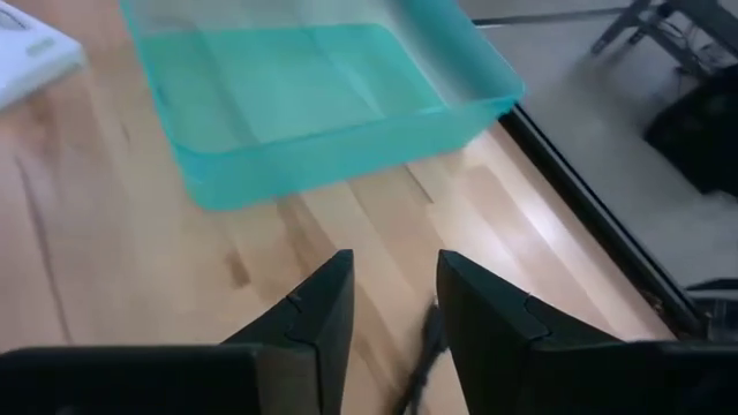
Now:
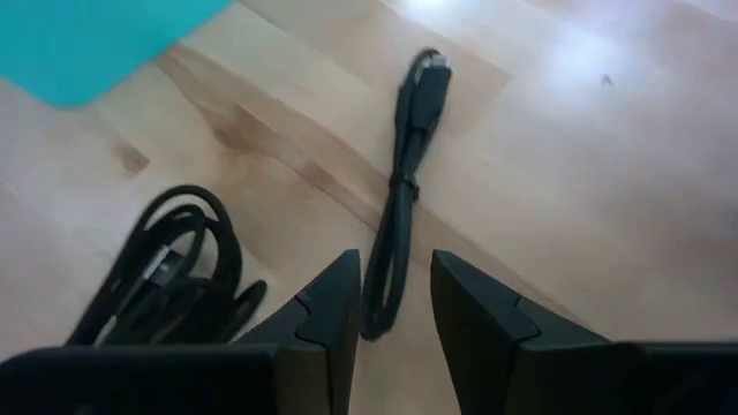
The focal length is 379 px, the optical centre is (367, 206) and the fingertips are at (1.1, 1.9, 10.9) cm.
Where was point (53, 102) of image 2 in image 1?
[203, 205]
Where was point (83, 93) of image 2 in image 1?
[223, 206]
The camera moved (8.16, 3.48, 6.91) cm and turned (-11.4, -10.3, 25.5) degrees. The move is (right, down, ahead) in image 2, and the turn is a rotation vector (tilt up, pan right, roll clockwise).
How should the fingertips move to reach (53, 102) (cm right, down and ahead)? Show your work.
Match in image 1: (203, 205)
Lens distortion: small
Corrected for the turn = (203, 205) rotated by (11.4, 10.3, -25.5) degrees = (275, 186)
Disparity in x = 275 - 53 = 222 px
Pixels from centre = 275 - 367 = -92 px
Depth = (focal length × move right - pixels from centre × move ahead) / disparity = (379 × 8.16 - (-92) × 6.91) / 222 = (3092.64 - (-635.72)) / 222 = 3728.36 / 222 = 16.8 cm
Right of the camera ≈ -14.1 cm
Down from the camera ≈ -4.7 cm
Offset = (right, down, depth) - fingertips = (-14.1, -4.7, 16.8) - (1.1, 1.9, 10.9) = (-15.2, -6.6, 5.9) cm
Between the fingers? no
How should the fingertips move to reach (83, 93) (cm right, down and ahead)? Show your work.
Match in image 1: (223, 206)
Lens distortion: small
Corrected for the turn = (223, 206) rotated by (11.4, 10.3, -25.5) degrees = (291, 179)
Disparity in x = 291 - 83 = 208 px
Pixels from centre = 291 - 367 = -76 px
Depth = (focal length × move right - pixels from centre × move ahead) / disparity = (379 × 8.16 - (-76) × 6.91) / 208 = (3092.64 - (-525.16)) / 208 = 3617.8 / 208 = 17.4 cm
Right of the camera ≈ -13.2 cm
Down from the camera ≈ -5.3 cm
Offset = (right, down, depth) - fingertips = (-13.2, -5.3, 17.4) - (1.1, 1.9, 10.9) = (-14.3, -7.2, 6.5) cm
Between the fingers? no
